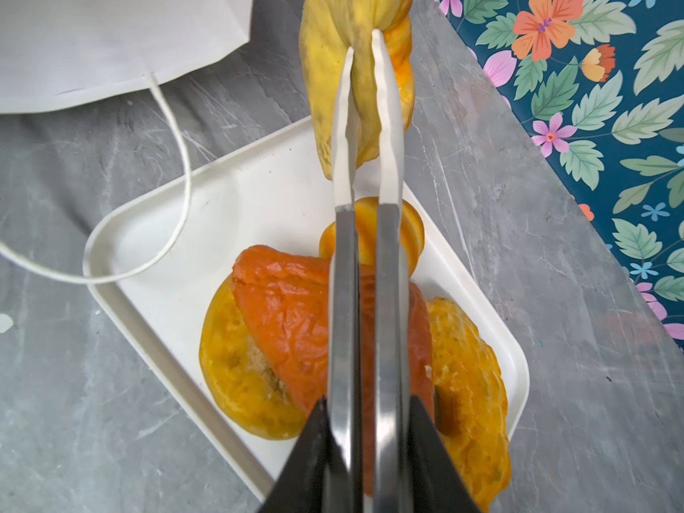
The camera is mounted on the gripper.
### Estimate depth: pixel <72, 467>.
6.1 inches.

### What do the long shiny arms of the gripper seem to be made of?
Metal

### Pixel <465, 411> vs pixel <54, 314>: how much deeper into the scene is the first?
1.2 inches.

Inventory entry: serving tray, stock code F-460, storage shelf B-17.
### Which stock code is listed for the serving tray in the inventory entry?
F-460

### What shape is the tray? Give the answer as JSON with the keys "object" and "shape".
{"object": "tray", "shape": "rectangle with rounded corners"}

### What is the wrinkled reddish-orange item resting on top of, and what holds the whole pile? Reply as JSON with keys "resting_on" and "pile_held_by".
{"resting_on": "a round yellow-orange item", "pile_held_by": "a white tray"}

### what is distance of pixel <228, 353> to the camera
6.0 inches.

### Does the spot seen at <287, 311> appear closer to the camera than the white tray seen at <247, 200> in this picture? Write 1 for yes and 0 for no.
1

